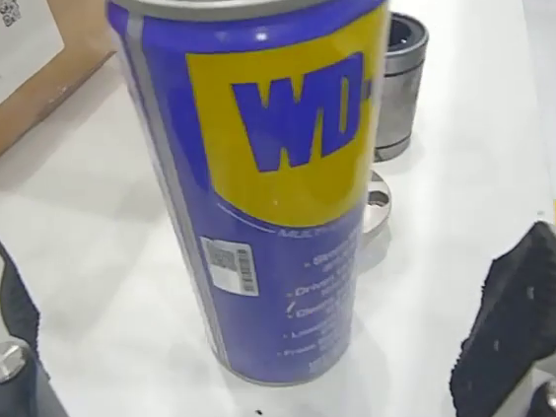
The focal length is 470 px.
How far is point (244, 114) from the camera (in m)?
0.102
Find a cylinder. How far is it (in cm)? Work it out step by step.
Location: (402, 83)
Edges: (392, 158), (410, 16)
Apparent span = √((410 - 392)² + (158 - 16)²) = 143 px
Actual span ≈ 7.9 cm
Depth = focal length · actual span / apparent span = 470 · 7.9 / 143 = 26.0 cm
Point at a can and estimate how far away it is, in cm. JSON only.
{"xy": [256, 105], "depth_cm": 10.0}
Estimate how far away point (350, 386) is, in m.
0.193
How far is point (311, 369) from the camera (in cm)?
18.7
